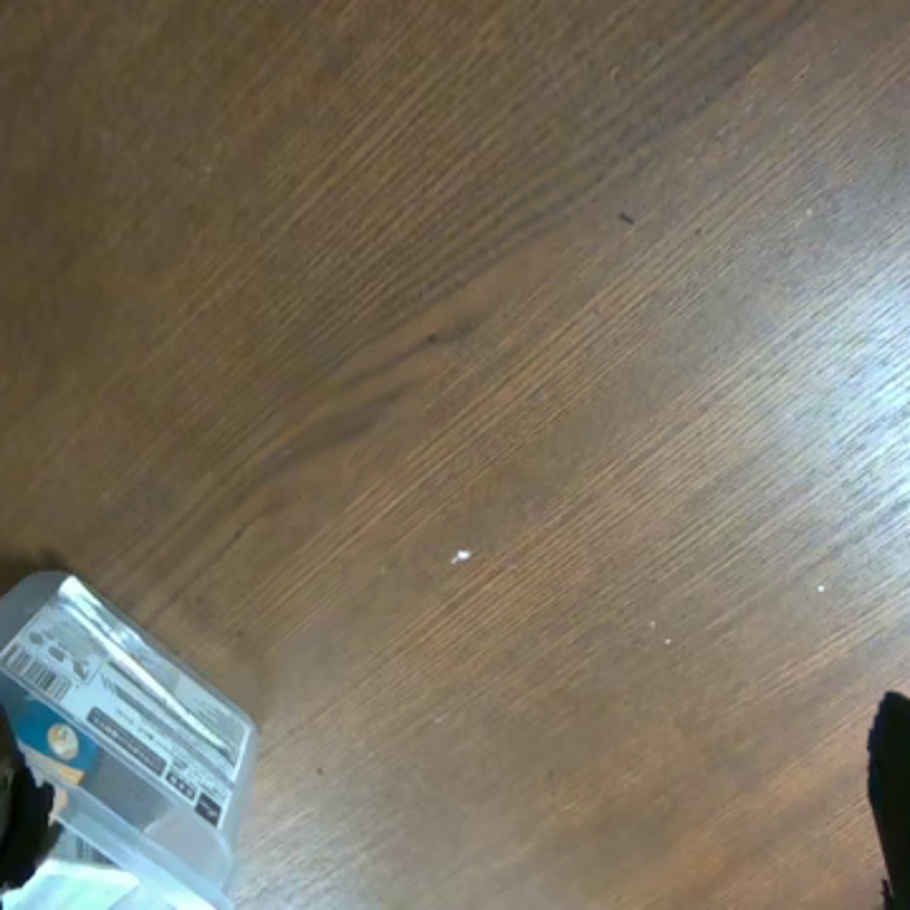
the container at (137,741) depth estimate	27 centimeters
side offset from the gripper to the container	Left by 9 centimeters
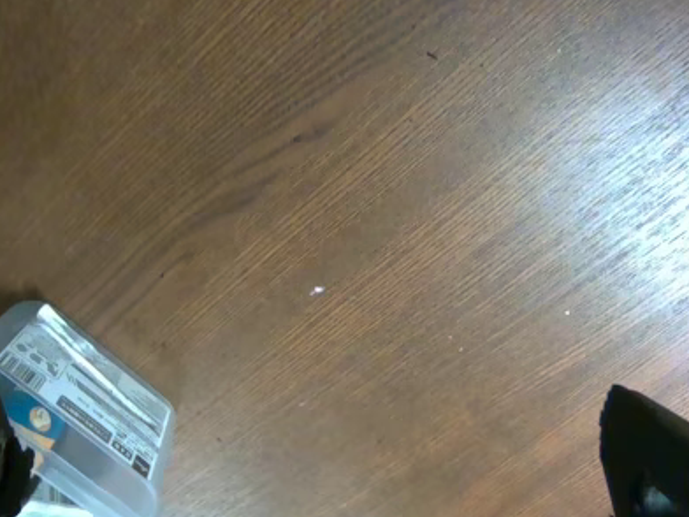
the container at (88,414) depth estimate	27 centimeters
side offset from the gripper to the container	Left by 9 centimeters
